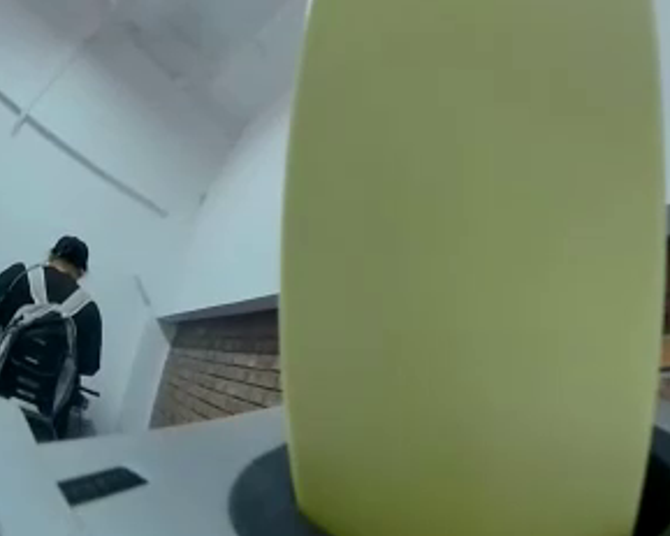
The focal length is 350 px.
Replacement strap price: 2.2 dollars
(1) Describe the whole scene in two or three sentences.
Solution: A large, plain yellow-green object fills much of the view, with dark rounded shapes near its base. To the left, a person in dark clothes and a cap, wearing a backpack with pale straps, is seen from behind near a white wall. A patch of brickwork shows between the person and the yellow-green object.
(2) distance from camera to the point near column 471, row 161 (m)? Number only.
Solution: 0.05
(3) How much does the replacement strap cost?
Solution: The replacement strap costs 2.2 dollars.
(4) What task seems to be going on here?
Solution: It isn't clear, but the camera is held right up close to a yellow-green object, perhaps to handle it.
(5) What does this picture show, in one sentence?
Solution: It shows a big yellow-green object close to the camera in a white-walled room, with a person wearing a backpack in the background on the left.
